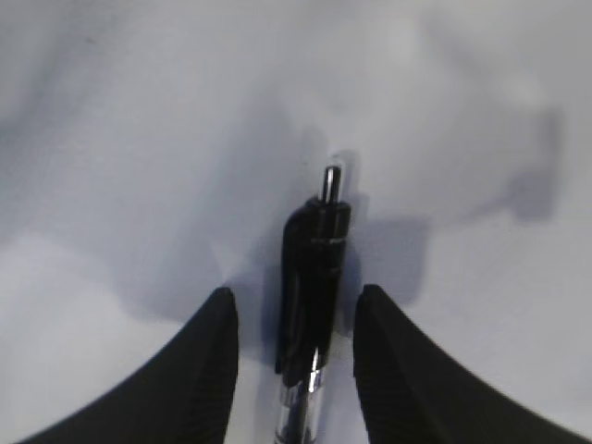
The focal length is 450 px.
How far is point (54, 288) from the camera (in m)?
0.119
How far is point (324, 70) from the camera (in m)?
0.109
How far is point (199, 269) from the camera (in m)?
0.119
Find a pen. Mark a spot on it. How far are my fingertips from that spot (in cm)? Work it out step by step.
Where the fingertips would meet: at (293, 299), depth ≈ 12.1 cm
Pen: at (313, 268), depth ≈ 11.0 cm
Forward = object depth − fingertip depth = 11.0 − 12.1 = -1.1 cm
Right of the fingertips ≈ 0.5 cm
Down from the fingertips ≈ -1.0 cm
Total distance = √(forward² + right² + down²) = √((-1.1)² + 0.5² + (-1.0)²) = 1.6 cm
